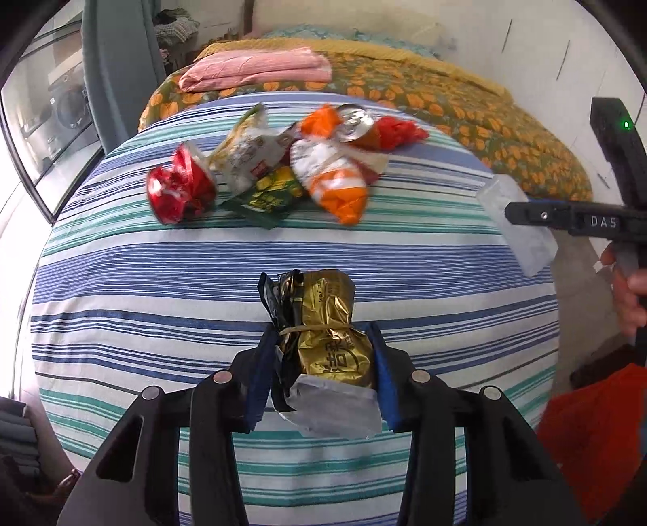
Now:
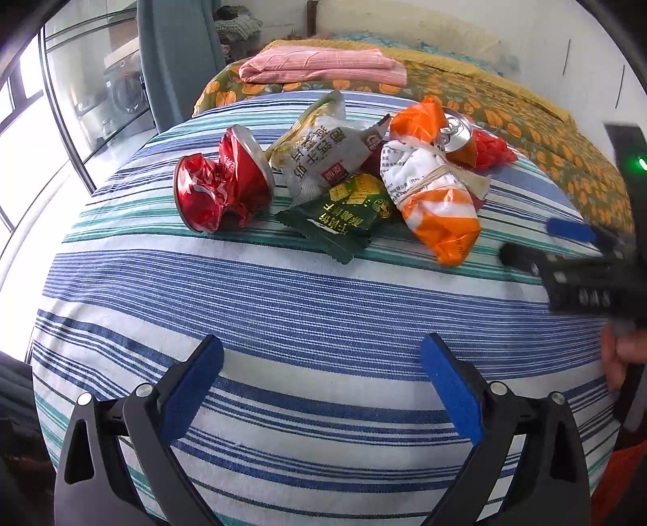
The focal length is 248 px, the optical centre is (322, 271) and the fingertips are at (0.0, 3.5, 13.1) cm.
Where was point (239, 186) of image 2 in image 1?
[193, 187]
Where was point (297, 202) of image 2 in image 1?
[235, 194]
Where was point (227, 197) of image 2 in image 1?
[187, 195]
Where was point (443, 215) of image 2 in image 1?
[337, 188]
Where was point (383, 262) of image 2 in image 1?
[300, 228]
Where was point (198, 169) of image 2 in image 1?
[161, 178]
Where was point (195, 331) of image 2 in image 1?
[172, 293]
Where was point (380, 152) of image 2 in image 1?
[290, 150]
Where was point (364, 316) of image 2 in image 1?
[289, 264]
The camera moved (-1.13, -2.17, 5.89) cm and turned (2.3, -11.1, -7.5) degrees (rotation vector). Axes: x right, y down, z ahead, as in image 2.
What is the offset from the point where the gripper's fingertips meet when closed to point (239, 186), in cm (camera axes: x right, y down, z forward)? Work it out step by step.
Match in image 1: (193, 187)
Lens distortion: too large to triangulate
Estimated depth ~ 12.5 cm
Right of the camera ~ -4.5 cm
Down from the camera ~ -4.6 cm
Offset = (right, down, depth) - fingertips = (-4.5, -4.6, 12.5) - (0.0, 3.5, 13.1) = (-4.5, -8.1, -0.6) cm
Between the fingers? no
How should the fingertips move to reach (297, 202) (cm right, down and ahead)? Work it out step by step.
Match in image 1: (235, 194)
Lens distortion: small
With the camera's turn undone = (235, 194) rotated by (-2.3, 11.1, 7.5) degrees = (296, 201)
Disparity in x = 296 - 297 = -1 px, too small to triangulate
Estimated depth ~ 15.6 cm
Right of the camera = (x - centre x) * depth / focal length = (297 - 322) * 15.6 / 248 = -1.6 cm
Down from the camera = (y - centre y) * depth / focal length = (202 - 271) * 15.6 / 248 = -4.3 cm
Offset = (right, down, depth) - fingertips = (-1.6, -4.3, 15.6) - (0.0, 3.5, 13.1) = (-1.6, -7.8, 2.5) cm
Between the fingers? no
